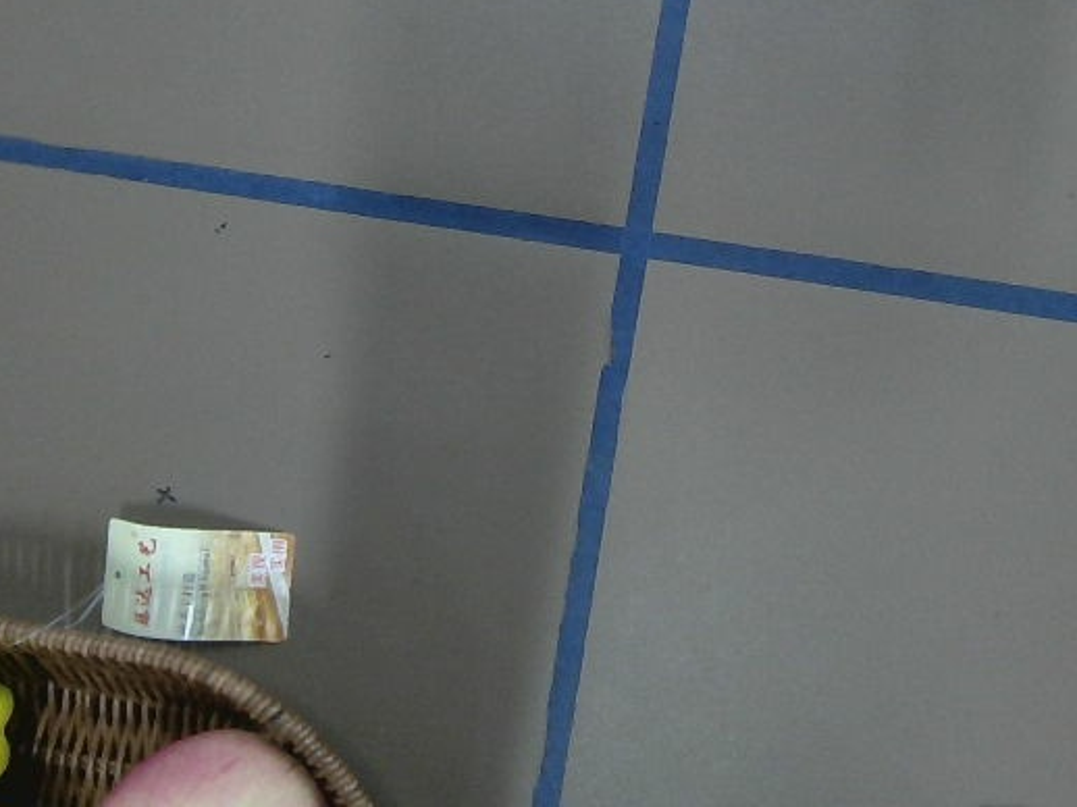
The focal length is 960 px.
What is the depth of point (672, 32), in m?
0.349
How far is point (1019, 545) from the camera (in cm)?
33.8
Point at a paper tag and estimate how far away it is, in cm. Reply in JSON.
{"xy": [175, 583], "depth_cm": 36.1}
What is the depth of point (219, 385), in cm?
37.1
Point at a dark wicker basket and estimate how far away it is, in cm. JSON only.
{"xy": [102, 701], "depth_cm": 36.4}
